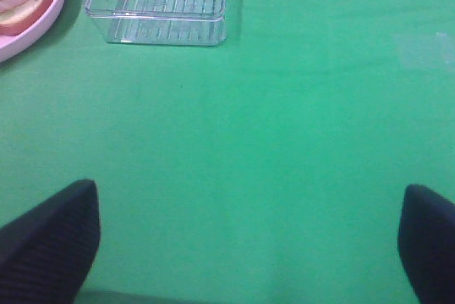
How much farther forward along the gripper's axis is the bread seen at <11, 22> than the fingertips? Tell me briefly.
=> 32.2 centimeters in the pointing direction.
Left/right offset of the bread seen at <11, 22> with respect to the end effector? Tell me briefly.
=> Estimate: 23.0 centimeters to the left.
